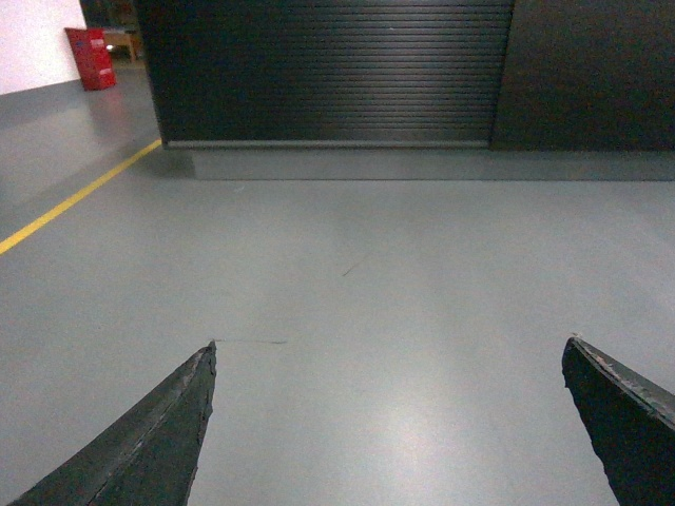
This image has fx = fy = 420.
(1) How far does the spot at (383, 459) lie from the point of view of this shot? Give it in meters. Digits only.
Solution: 0.72
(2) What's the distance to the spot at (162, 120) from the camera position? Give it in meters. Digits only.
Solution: 1.66
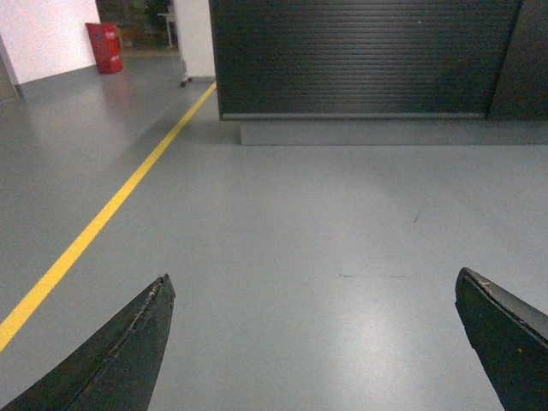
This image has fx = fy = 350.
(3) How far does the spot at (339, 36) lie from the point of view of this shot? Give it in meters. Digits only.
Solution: 1.52
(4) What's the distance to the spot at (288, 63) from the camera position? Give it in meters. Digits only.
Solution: 1.58
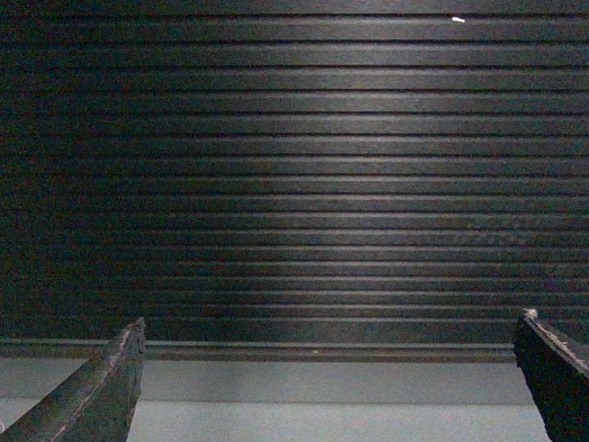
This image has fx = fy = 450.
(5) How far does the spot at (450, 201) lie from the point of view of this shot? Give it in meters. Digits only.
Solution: 0.50
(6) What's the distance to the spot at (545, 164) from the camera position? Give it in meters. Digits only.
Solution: 0.47
